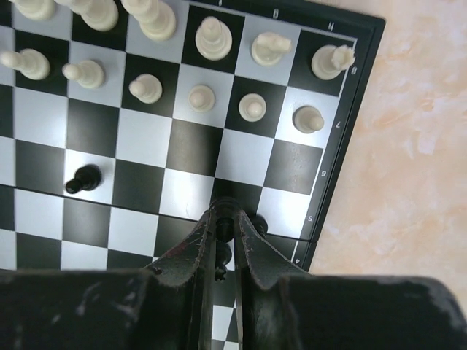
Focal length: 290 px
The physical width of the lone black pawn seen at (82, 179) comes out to 0.6 inches.
